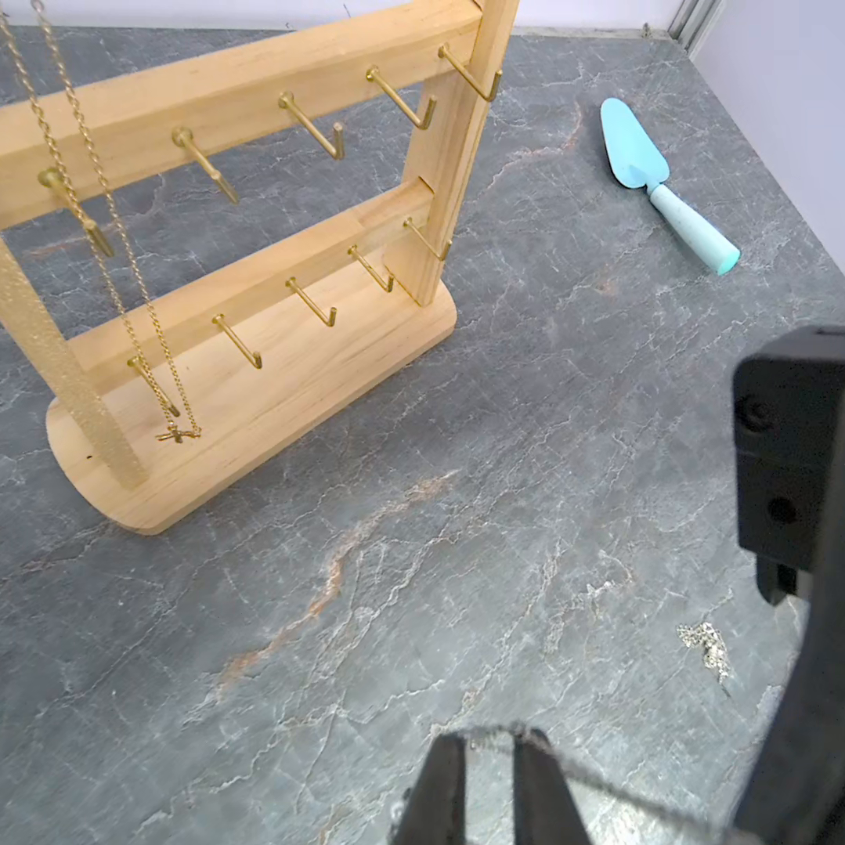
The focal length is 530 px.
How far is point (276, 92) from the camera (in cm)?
18.5
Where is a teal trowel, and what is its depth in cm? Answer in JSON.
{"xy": [637, 161], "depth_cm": 52.0}
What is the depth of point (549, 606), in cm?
33.3
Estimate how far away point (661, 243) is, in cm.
50.1
